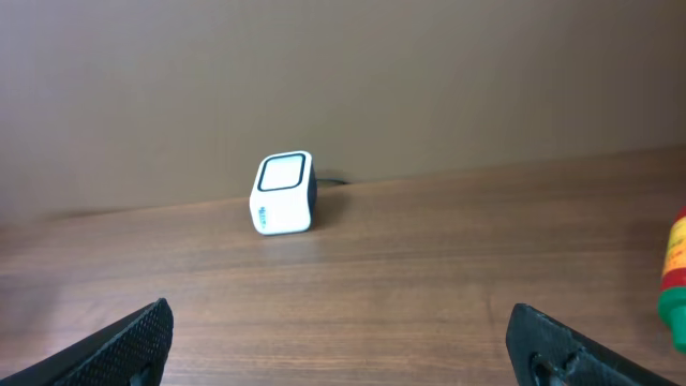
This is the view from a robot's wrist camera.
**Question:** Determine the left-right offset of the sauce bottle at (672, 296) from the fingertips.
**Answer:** For the fingers to line up with the sauce bottle at (672, 296), the hand should shift 0.254 metres to the right.

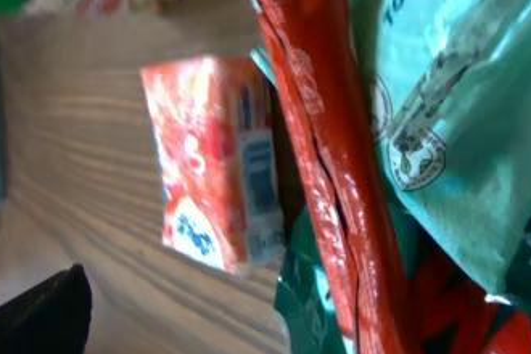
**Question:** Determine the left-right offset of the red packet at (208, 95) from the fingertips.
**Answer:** For the fingers to line up with the red packet at (208, 95), the hand should shift 0.035 metres to the left.

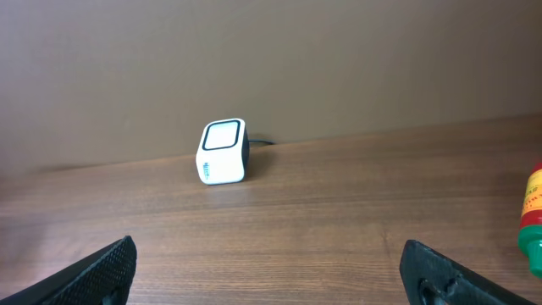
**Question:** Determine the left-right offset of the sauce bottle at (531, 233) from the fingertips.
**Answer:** For the fingers to line up with the sauce bottle at (531, 233), the hand should shift 0.252 metres to the right.

